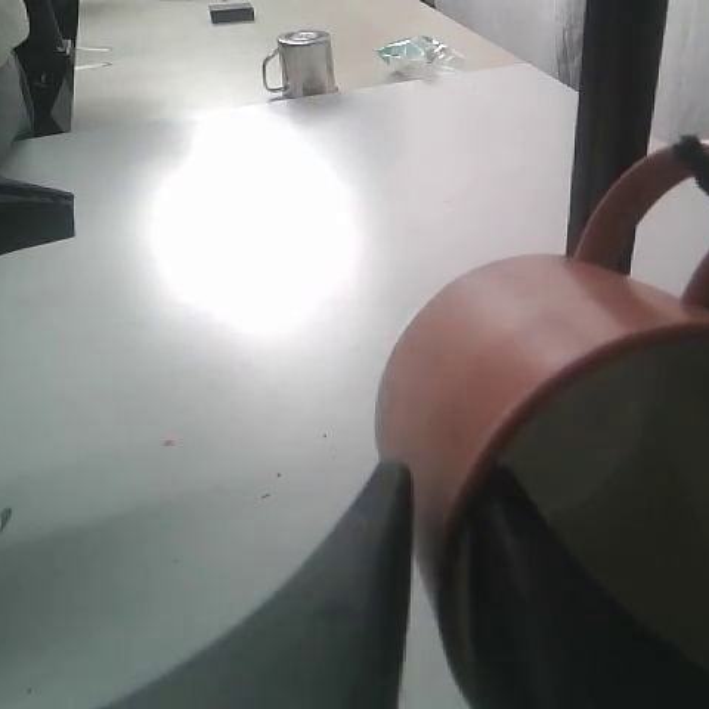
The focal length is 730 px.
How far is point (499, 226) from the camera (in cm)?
67.5
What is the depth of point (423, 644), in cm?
34.9
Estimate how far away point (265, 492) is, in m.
0.432
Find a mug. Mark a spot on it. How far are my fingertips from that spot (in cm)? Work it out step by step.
Where the fingertips would meet: at (437, 516), depth ≈ 12.0 cm
Mug: at (303, 50), depth ≈ 98.1 cm
Forward = object depth - fingertip depth = 98.1 - 12.0 = 86.1 cm
Right of the fingertips ≈ -18.4 cm
Down from the fingertips ≈ -39.7 cm
Straight-line distance = sqrt(forward^2 + right^2 + down^2) = sqrt(86.1^2 + (-18.4)^2 + (-39.7)^2) = 96.6 cm
